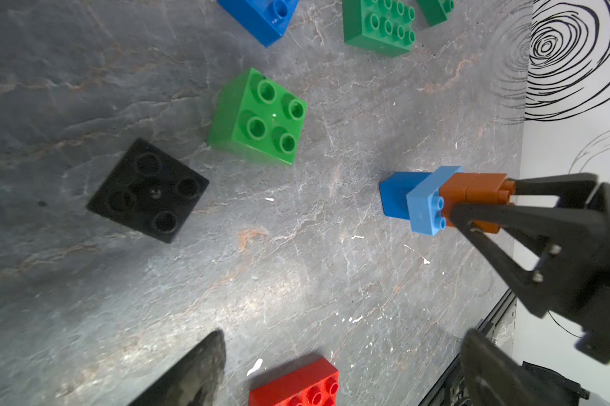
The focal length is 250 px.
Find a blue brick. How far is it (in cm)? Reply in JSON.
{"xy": [425, 202], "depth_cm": 19.1}
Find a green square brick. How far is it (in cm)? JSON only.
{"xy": [377, 17], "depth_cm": 18.7}
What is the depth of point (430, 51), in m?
0.27
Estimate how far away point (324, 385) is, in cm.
18.6
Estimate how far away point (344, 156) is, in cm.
20.4
